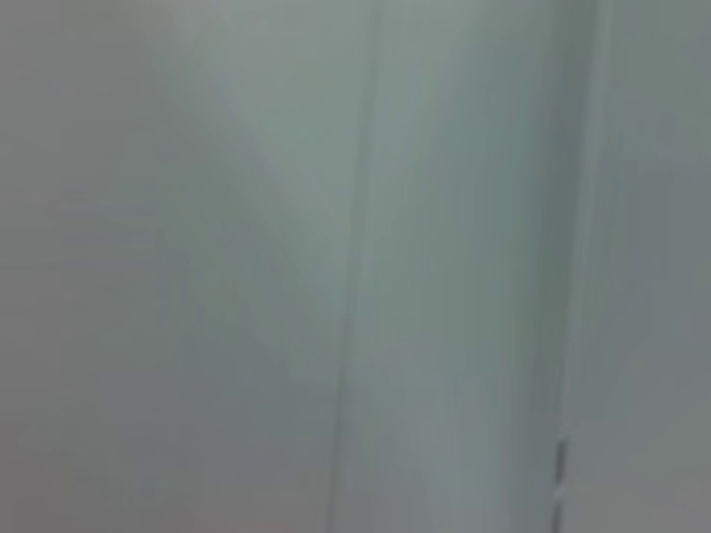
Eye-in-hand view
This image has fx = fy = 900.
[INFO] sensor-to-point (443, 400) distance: 711 millimeters
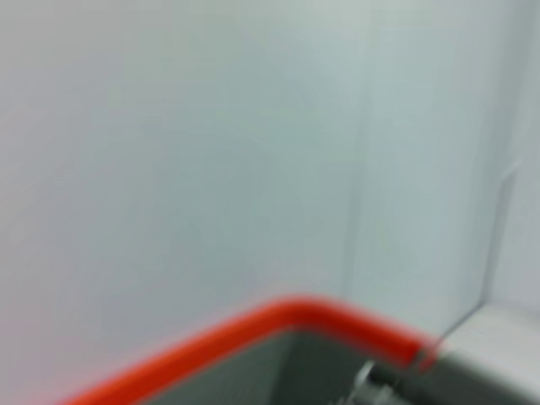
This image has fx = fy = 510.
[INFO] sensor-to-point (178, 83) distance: 326 millimeters
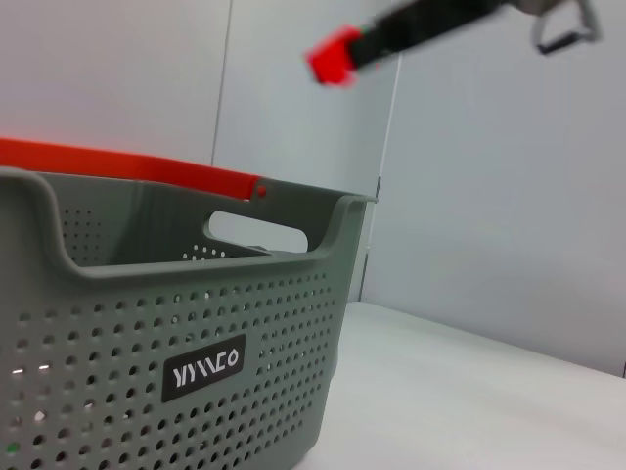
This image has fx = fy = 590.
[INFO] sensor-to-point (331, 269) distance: 390 millimeters
